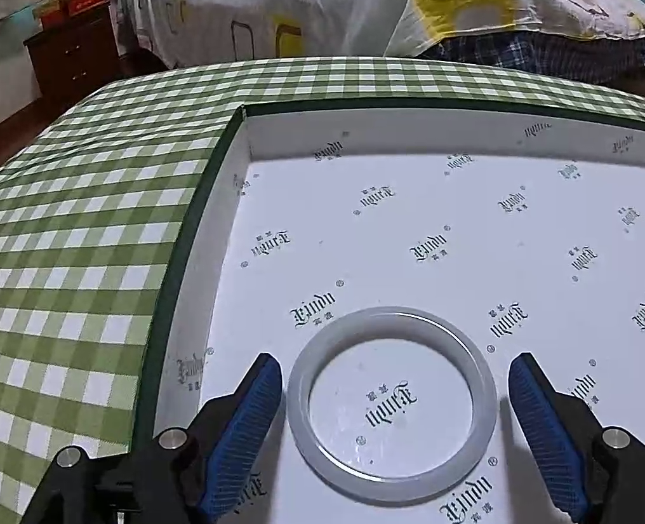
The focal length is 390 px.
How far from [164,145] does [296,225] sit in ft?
0.47

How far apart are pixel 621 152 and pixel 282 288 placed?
0.790ft

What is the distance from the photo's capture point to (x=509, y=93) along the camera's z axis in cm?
31.9

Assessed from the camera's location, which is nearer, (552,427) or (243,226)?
(552,427)

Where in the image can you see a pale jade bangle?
(392, 404)

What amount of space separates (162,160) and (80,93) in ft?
6.38

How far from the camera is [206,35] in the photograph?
813 millimetres

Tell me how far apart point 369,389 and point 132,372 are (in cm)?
9.6

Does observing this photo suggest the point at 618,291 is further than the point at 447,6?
No

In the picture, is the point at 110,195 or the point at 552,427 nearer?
the point at 552,427

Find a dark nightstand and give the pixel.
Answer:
(73, 51)

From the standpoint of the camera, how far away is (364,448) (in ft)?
0.39

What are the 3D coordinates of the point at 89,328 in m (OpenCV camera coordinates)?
(-0.112, 0.030, 0.160)

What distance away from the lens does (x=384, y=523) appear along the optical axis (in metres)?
0.10

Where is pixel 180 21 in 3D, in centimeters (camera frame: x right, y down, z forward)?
(-45.3, -69.1, 94.6)

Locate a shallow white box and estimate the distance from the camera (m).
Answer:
[459, 131], 0.211 m

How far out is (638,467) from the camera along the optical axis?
5.0cm

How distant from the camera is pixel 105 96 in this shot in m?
0.39

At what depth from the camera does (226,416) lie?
0.283 feet

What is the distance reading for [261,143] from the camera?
8.73 inches
